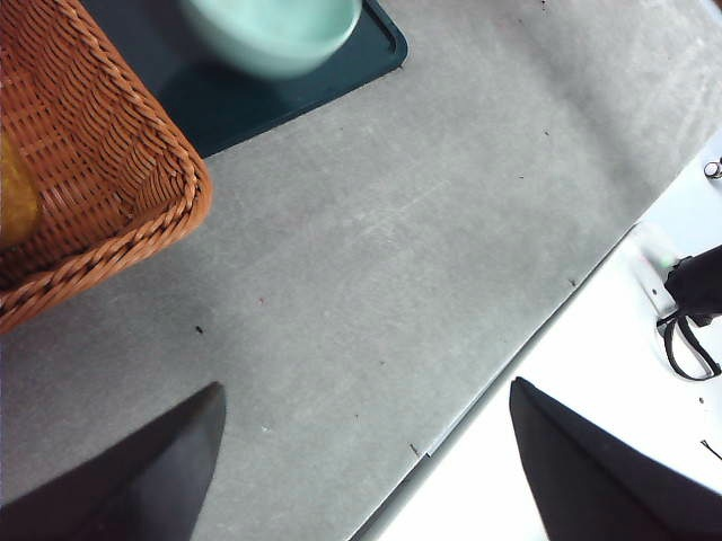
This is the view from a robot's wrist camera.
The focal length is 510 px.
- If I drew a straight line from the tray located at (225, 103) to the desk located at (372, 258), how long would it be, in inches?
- The Euclidean distance from the tray located at (225, 103) to the desk located at (372, 258) measures 6.1 in.
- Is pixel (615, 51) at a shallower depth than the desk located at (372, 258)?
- No
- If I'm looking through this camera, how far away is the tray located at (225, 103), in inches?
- Seen from the camera, the tray located at (225, 103) lies at a depth of 14.5 in.
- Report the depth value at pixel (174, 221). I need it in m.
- Relative to the camera, pixel (174, 221) sits at a depth of 0.264 m.
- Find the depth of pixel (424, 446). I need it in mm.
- The z-distance from the camera to pixel (424, 446) is 342 mm.
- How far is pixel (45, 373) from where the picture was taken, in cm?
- The distance between the lens and pixel (45, 373) is 27.0 cm.
